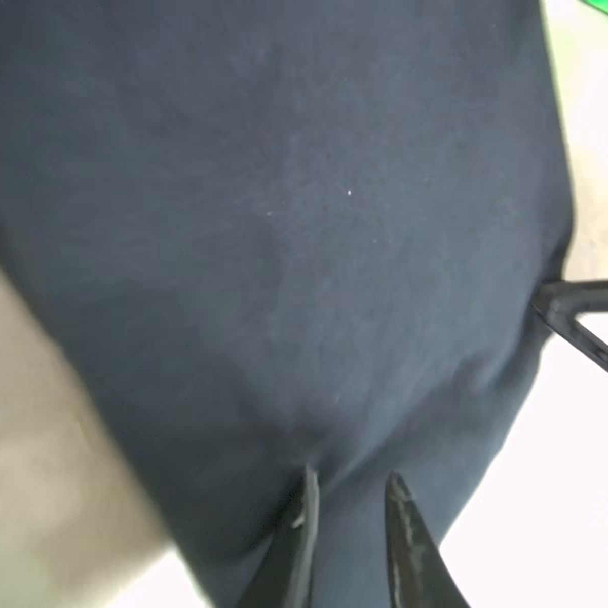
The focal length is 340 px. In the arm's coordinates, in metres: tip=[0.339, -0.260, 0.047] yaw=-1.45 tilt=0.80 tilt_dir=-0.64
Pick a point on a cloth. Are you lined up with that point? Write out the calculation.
Cloth: at (260, 193)
Going straight down, the gripper lands at: (314, 467)
Offset right in the picture ~ -0.024 m
Offset up in the picture ~ 0.076 m
Picture right, in the arm's axes = (cos(yaw), sin(yaw)) = (cos(-1.45), sin(-1.45)) = (0.121, -0.993)
Picture up, in the arm's axes = (-sin(yaw), cos(yaw)) = (0.993, 0.121)
Move = offset right * picture right + offset up * picture up = -0.024 * (0.121, -0.993) + 0.076 * (0.993, 0.121) = (0.073, 0.033) m
Target = tip + move = (0.339, -0.260) + (0.073, 0.033) = (0.412, -0.227) m
Length of the move = sqrt(0.073**2 + 0.033**2) = 0.080 m
Lined up (within 0.02 m)? 0.080 >= 0.02, so no
